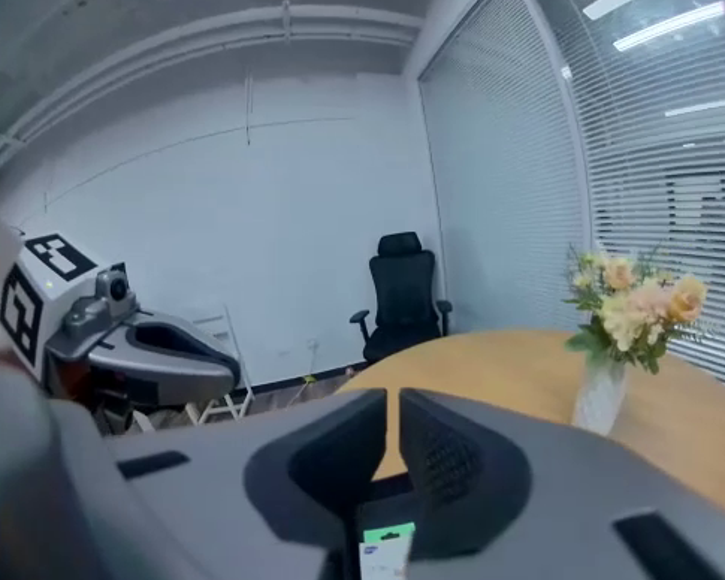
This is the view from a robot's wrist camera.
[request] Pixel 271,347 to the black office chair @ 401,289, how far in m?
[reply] approx 1.11 m
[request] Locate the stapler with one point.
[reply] I'd need a view that shows the stapler, and this one doesn't.
